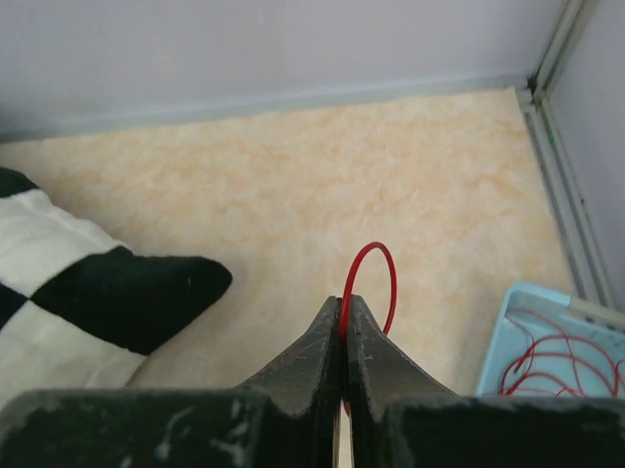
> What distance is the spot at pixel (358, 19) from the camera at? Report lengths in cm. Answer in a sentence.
Relative to the camera, the spot at pixel (358, 19) sits at a depth of 59.1 centimetres.
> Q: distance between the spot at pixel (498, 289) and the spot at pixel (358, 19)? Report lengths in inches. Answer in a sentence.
The 3D distance between the spot at pixel (498, 289) and the spot at pixel (358, 19) comes to 15.7 inches.
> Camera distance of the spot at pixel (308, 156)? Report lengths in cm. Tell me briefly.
The depth of the spot at pixel (308, 156) is 65.5 centimetres.
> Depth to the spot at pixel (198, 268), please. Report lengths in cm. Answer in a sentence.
The camera sees the spot at pixel (198, 268) at a depth of 51.4 centimetres.
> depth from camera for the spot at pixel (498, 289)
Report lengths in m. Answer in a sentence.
Relative to the camera, the spot at pixel (498, 289) sits at a depth of 0.536 metres.
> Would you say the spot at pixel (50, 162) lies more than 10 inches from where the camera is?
yes
